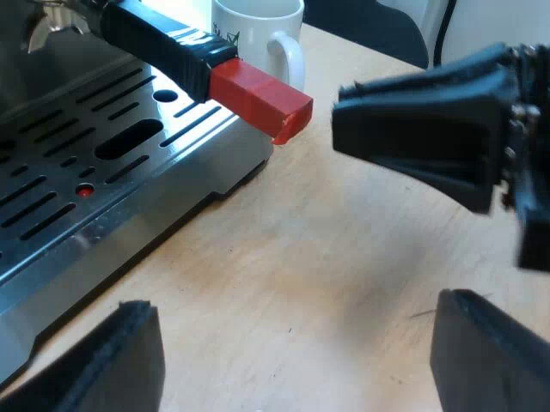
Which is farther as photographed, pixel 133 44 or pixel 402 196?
pixel 402 196

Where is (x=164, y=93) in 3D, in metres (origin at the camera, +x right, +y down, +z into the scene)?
(-0.092, -0.098, 0.407)

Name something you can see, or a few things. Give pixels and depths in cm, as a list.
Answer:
- black wedge (422,130): 19.7 cm
- drip tray (77,163): 33.4 cm
- white mug (259,34): 44.1 cm

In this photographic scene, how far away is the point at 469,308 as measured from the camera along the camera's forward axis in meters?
0.104

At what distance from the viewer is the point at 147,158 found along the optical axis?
0.350 meters

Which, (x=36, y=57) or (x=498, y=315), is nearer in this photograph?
(x=498, y=315)

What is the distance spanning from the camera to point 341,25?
102.9 centimetres

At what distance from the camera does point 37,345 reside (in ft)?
0.997

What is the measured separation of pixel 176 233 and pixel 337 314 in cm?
12.9

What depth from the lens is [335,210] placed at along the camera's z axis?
1.370 ft

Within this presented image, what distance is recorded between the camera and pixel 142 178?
331mm

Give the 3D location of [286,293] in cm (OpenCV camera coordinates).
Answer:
(0.3, 5.1, 35.2)

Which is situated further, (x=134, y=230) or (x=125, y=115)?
(x=125, y=115)

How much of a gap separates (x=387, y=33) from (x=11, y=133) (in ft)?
2.767

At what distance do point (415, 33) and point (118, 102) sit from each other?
0.812 meters

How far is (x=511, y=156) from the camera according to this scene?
0.184 metres

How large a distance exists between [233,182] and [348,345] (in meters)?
0.149

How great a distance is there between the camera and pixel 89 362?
0.088 meters
